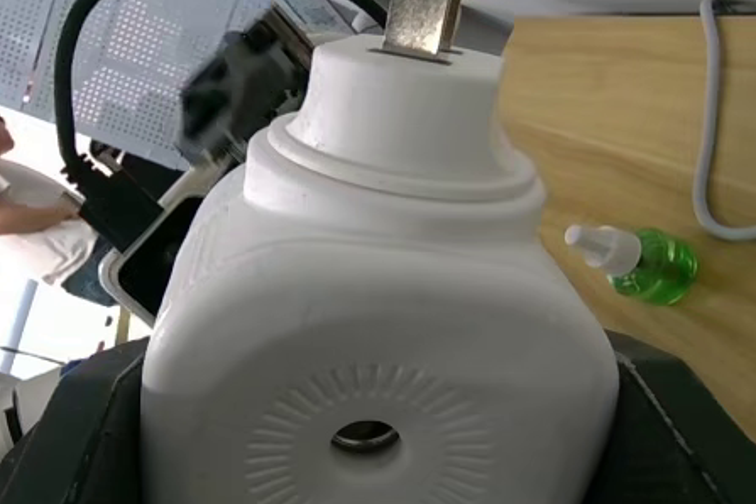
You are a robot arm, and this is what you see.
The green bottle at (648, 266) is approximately 4 centimetres in width.
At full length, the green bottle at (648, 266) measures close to 8 centimetres.
